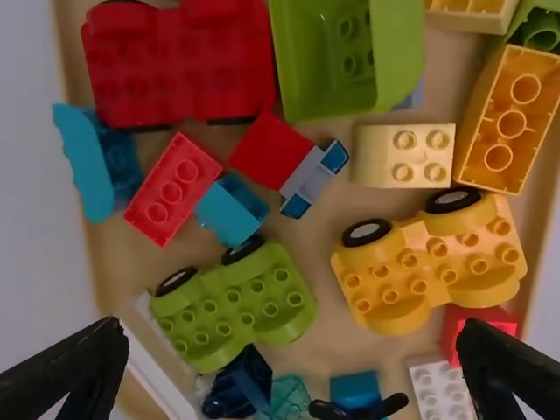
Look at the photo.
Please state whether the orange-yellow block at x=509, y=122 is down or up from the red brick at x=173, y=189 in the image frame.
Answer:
Up
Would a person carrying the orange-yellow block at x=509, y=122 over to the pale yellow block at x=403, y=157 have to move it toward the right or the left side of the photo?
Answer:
Left
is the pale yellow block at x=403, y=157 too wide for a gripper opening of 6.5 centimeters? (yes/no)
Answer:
No
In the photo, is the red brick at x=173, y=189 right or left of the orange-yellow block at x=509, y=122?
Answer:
Left
